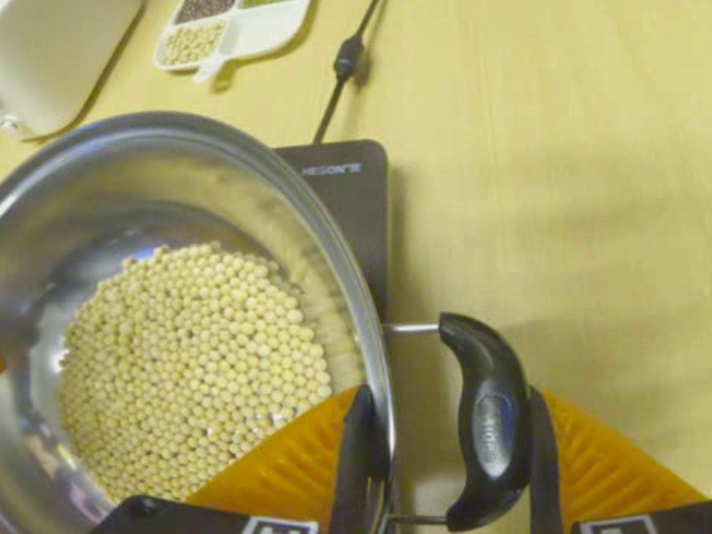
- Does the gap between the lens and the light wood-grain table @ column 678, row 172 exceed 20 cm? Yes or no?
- Yes
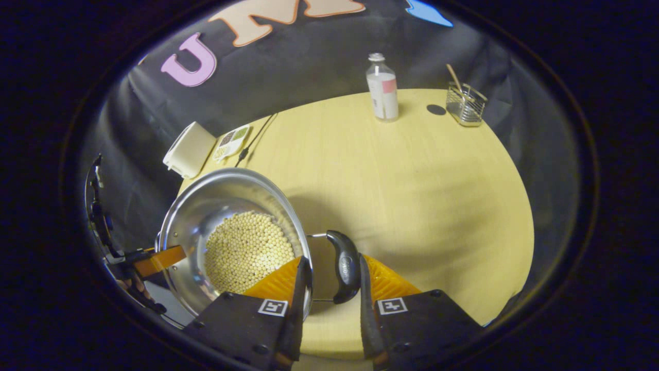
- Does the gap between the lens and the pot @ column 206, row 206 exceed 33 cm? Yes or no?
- No
